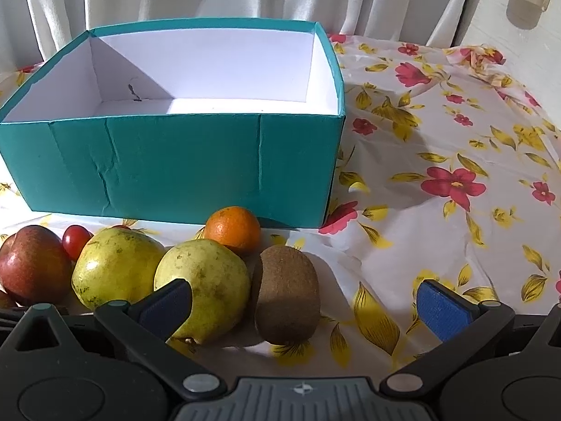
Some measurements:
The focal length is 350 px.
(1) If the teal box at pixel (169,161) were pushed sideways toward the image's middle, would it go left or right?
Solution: right
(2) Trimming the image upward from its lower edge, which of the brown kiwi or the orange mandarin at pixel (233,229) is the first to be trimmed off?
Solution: the brown kiwi
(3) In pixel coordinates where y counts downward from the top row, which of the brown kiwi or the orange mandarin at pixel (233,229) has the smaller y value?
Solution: the orange mandarin
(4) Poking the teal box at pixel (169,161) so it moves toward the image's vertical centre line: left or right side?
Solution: left
